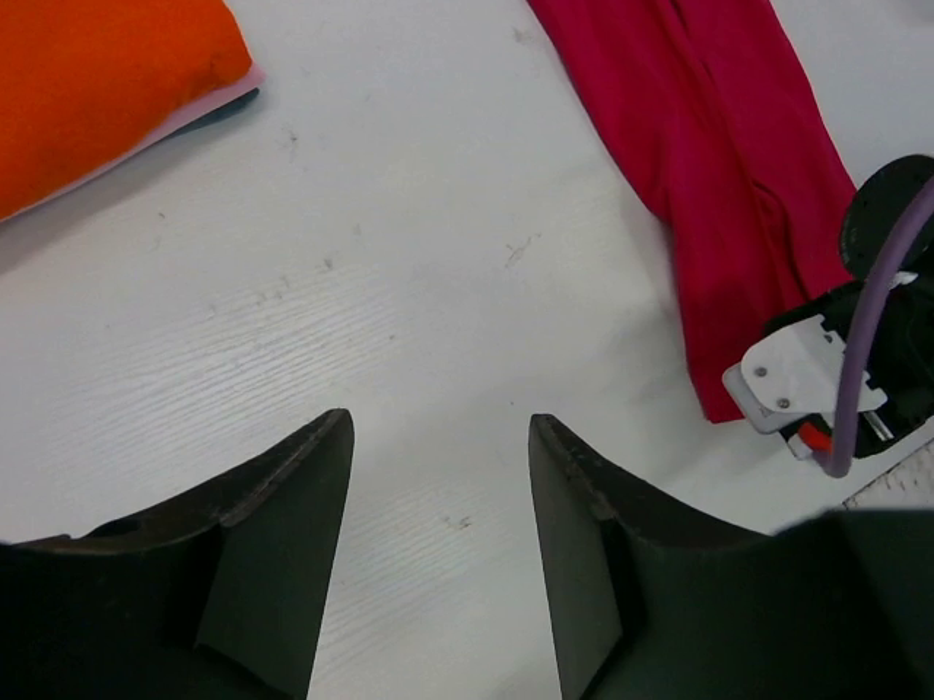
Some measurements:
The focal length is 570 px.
Q1. To get the red cloth at (695, 94) over to the orange cloth at (95, 72), would it have to go right or left in the image? Answer in JSON.
A1. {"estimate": "left"}

Q2. Destination is the orange cloth at (95, 72). Moving the red cloth at (695, 94) there: closer to the camera or farther from the camera? Answer in JSON.
A2. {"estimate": "closer"}

